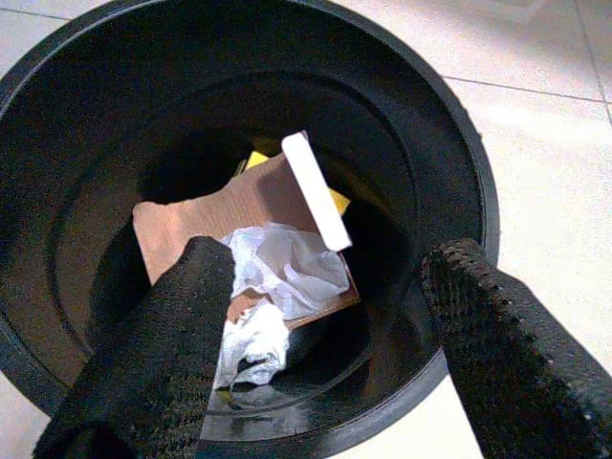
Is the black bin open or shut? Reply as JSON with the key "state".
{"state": "open"}
Checking: how far is the white flat strip at (316, 190) from my camera right now, in mm?
~276 mm
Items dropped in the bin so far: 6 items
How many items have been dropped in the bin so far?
6 items
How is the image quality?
The image is somewhat grainy and soft, with a bright floor and a dark bin interior.
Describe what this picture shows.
Two black textured gripper fingers reach over a round black bin on a pale tiled floor, with torn cardboard, crumpled white material and something yellow inside it.
How far is it from the white flat strip at (316, 190) over to the surface at (301, 258), in mm?
~59 mm
Can you estimate how far the surface at (185, 50) is from the surface at (258, 294), in mm?
~182 mm
